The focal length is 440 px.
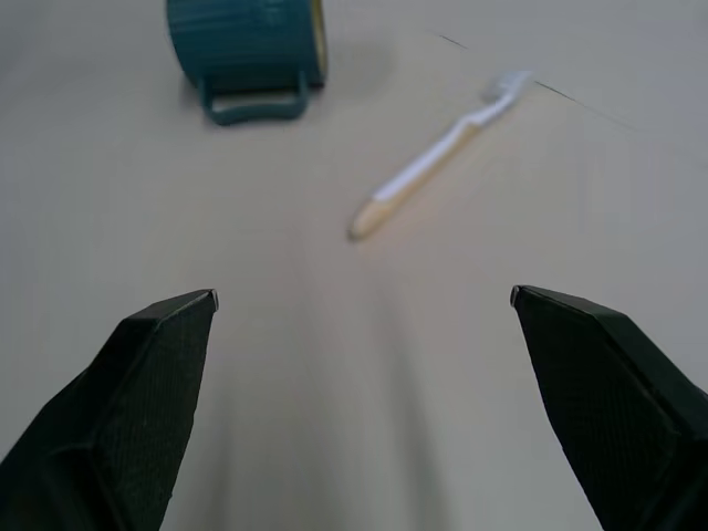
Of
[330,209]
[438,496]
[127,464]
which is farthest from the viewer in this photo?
[330,209]

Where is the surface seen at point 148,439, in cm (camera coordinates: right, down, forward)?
(-3.1, 2.7, 6.7)

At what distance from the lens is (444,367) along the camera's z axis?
0.627 feet

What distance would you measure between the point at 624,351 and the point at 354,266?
16.5 cm

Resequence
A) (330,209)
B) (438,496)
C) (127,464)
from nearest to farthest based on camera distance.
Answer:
(127,464), (438,496), (330,209)

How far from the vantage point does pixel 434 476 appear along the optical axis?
0.554ft

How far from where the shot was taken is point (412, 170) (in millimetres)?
248

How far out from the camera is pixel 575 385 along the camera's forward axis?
0.077 m

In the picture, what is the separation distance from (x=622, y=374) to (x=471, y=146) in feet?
0.731

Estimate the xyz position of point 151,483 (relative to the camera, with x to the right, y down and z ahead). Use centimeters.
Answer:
(-3.1, 3.4, 6.7)

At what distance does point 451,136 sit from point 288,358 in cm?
16.2

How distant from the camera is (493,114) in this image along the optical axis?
0.275 metres

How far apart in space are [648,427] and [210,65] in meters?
0.290

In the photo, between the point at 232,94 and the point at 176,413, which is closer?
the point at 176,413

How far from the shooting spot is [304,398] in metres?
0.187

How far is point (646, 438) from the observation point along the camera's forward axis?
0.198 ft

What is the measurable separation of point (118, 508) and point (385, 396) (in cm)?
13.8

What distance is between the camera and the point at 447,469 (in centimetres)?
16.9

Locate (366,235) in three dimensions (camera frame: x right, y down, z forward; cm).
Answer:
(1.0, -1.6, 23.6)

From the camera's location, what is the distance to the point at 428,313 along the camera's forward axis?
0.208 metres

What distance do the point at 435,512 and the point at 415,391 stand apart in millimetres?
46

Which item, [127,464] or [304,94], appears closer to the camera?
[127,464]

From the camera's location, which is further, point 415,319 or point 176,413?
point 415,319
